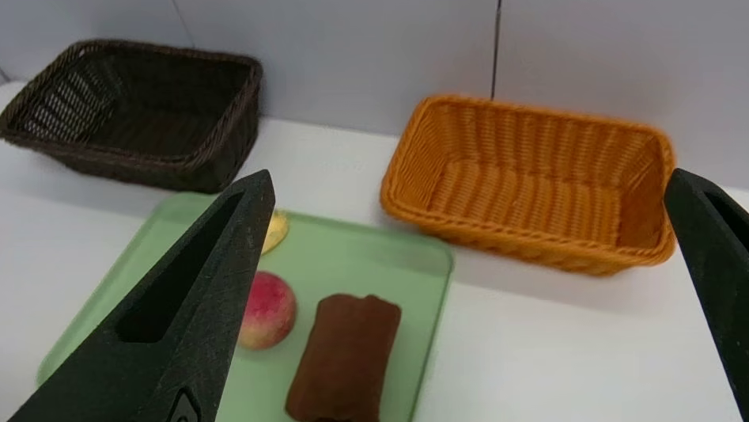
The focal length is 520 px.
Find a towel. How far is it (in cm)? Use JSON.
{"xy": [344, 359], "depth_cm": 45.5}
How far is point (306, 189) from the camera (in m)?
0.664
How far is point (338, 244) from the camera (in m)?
0.603
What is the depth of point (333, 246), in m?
0.601
